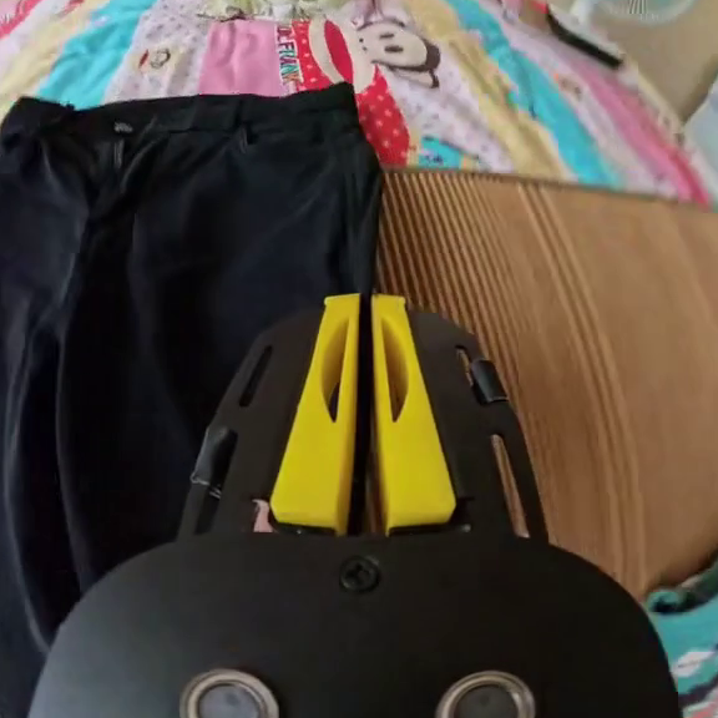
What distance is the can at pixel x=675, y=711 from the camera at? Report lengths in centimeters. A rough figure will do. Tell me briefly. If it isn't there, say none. none
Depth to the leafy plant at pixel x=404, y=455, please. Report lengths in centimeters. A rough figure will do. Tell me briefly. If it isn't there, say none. none
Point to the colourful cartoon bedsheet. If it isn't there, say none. x=459, y=69
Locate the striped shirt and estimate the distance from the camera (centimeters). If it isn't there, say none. none
